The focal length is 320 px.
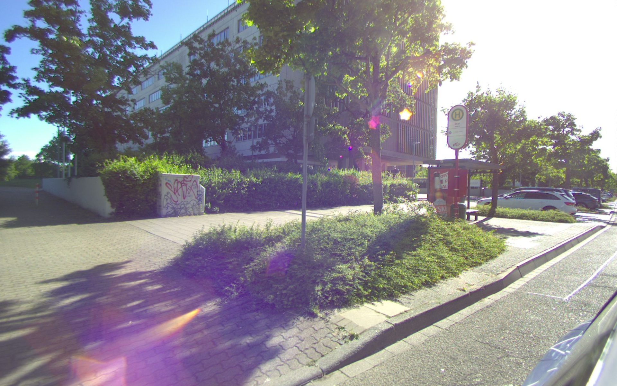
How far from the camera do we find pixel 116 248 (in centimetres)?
641

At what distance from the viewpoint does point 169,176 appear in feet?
37.5

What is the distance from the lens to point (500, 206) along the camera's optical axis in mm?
18140

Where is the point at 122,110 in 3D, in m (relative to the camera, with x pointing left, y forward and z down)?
(9.20, 16.13, -3.81)

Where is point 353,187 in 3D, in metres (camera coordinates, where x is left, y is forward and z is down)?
(-3.08, 20.10, -0.12)

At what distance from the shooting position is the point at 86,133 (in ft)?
55.3

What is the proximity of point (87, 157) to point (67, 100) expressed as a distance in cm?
315

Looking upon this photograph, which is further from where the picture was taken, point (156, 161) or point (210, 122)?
point (210, 122)

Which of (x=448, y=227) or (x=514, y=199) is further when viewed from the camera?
(x=514, y=199)

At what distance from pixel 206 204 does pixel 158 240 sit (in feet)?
18.2

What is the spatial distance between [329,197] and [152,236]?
460 inches

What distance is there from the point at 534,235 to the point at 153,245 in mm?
10312

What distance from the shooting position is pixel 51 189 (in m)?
19.2

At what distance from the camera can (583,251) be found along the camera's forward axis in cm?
809

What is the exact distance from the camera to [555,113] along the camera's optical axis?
76.7 ft

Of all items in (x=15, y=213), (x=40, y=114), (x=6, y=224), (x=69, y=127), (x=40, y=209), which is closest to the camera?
(x=6, y=224)

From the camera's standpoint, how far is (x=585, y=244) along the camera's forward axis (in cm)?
911

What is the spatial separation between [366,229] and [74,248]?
570 centimetres

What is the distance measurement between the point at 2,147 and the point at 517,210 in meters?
85.1

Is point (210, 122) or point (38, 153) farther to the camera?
point (38, 153)

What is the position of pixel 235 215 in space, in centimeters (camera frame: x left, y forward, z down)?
(262, 1202, 97)

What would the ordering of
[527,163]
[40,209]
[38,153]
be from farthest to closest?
[527,163], [38,153], [40,209]

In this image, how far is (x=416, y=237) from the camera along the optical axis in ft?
19.4
